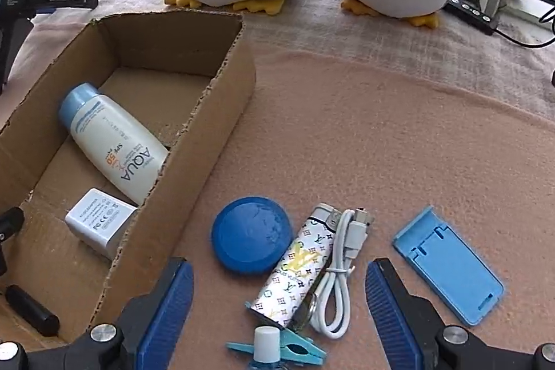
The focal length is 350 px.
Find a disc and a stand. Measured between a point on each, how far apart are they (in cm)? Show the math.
Disc: pixel (251, 234), depth ≈ 20.9 cm
Stand: pixel (448, 265), depth ≈ 19.4 cm
Difference across the image ≈ 12.2 cm
Depth difference = 20.9 - 19.4 = 1.5 cm
Total distance = √(difference across the image² + depth difference²) = √(12.2² + 1.5²) = 12.3 cm
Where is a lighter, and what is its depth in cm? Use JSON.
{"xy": [297, 268], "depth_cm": 19.1}
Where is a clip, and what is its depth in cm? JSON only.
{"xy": [303, 348], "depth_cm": 17.6}
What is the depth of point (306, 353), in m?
0.175
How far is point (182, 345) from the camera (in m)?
0.188
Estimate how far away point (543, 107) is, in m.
0.258
